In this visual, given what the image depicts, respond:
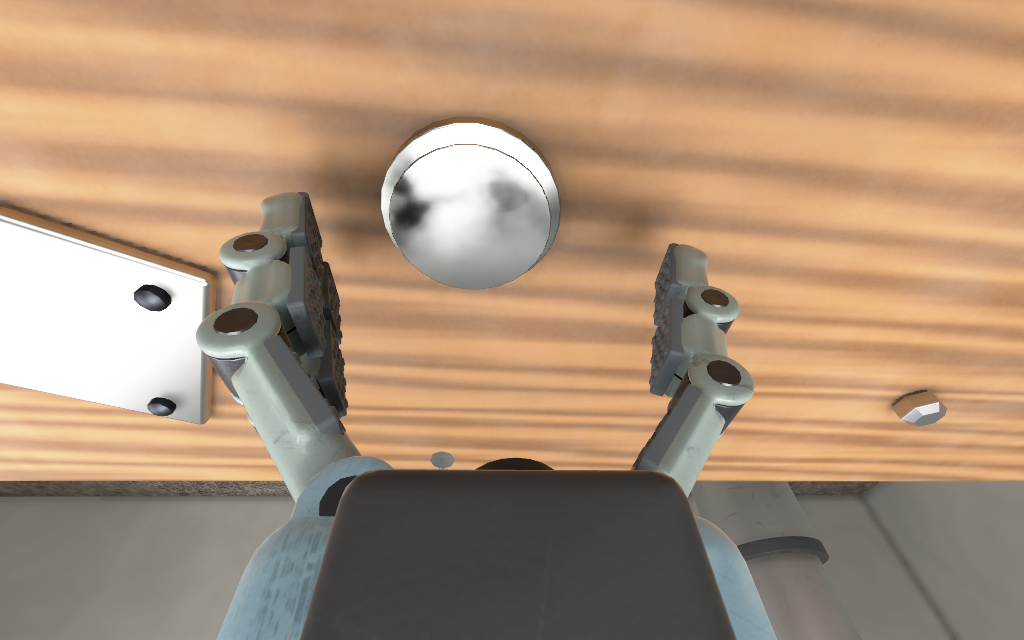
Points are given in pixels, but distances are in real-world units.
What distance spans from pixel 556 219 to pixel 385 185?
6.3cm

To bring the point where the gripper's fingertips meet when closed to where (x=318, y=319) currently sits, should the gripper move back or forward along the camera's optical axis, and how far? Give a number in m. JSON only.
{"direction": "back", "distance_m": 0.043}

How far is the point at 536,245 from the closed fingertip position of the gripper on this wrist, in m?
0.018

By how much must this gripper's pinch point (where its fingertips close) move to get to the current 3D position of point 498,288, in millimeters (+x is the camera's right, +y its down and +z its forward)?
(-1, 8, 40)

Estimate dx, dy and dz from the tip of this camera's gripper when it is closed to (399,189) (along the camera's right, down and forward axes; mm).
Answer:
(-33, -22, -7)

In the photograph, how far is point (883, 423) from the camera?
0.272 meters

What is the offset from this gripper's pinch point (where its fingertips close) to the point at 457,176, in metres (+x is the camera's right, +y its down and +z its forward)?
(-0.013, -0.026, -0.010)

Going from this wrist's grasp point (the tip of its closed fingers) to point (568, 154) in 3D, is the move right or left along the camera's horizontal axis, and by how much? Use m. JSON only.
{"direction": "right", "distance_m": 0.025}

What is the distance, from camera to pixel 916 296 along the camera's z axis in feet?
0.638

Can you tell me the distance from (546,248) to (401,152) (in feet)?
0.210

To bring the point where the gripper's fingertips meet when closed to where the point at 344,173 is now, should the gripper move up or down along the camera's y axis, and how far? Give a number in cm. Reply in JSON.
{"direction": "up", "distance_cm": 3.1}

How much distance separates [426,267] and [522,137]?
0.197 ft

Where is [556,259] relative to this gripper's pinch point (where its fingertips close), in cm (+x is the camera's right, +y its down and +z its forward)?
(2.4, -0.4, 3.0)

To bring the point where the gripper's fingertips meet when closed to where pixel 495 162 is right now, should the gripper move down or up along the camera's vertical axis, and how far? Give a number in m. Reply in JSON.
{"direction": "up", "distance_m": 0.029}

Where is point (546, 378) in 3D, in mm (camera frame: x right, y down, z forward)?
(20, 33, 229)

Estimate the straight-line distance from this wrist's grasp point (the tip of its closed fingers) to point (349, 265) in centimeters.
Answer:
7.1

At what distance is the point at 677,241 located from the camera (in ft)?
0.556

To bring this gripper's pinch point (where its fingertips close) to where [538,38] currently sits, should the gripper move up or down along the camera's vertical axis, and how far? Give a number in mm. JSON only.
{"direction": "up", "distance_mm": 62}

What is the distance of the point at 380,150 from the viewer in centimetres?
14.1

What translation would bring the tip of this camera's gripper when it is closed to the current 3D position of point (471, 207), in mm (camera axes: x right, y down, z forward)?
(-9, -18, -2)
